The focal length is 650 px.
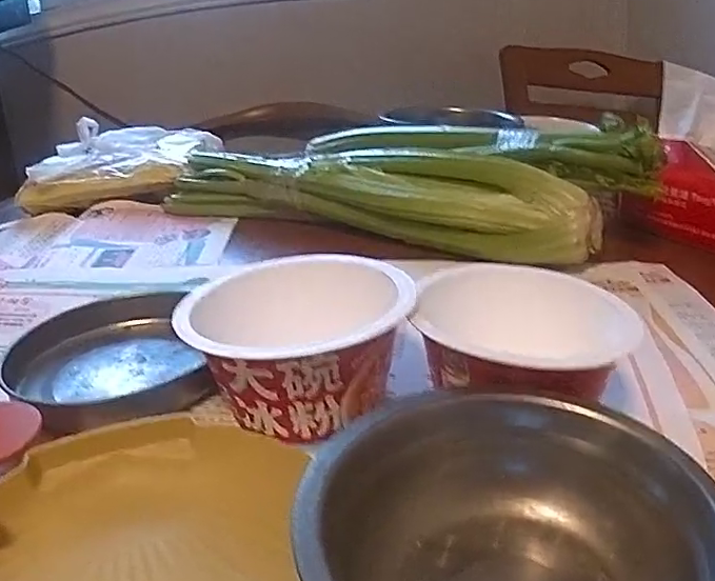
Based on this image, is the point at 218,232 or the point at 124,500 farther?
the point at 218,232

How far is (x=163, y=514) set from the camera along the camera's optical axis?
9.12 inches

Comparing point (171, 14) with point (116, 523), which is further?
point (171, 14)

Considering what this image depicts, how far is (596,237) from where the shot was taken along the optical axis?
467mm

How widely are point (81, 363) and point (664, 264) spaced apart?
0.445 meters

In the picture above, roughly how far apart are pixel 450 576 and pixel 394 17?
1454mm

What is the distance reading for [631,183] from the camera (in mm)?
485

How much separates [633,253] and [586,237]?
92 millimetres

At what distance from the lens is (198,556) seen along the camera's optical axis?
0.698 ft

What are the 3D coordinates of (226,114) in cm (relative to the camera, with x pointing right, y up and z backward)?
(-29.8, 43.4, -150.2)

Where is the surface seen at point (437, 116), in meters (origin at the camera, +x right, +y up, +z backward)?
(0.100, 0.219, -0.781)

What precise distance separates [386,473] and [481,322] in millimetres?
134

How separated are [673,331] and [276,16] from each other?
1295mm

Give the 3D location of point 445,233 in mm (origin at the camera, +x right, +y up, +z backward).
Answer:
(67, 45, -494)

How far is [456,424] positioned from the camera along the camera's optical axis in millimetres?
237

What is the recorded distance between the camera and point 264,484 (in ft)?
0.767

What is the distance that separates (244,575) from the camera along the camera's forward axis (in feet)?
0.666

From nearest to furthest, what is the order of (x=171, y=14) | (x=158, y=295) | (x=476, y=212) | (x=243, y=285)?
(x=243, y=285) → (x=158, y=295) → (x=476, y=212) → (x=171, y=14)

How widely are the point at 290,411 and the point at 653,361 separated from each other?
8.60 inches

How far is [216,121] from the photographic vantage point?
1479mm

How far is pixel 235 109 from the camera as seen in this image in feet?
4.936

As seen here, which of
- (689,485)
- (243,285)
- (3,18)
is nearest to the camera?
(689,485)

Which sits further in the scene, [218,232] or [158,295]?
[218,232]
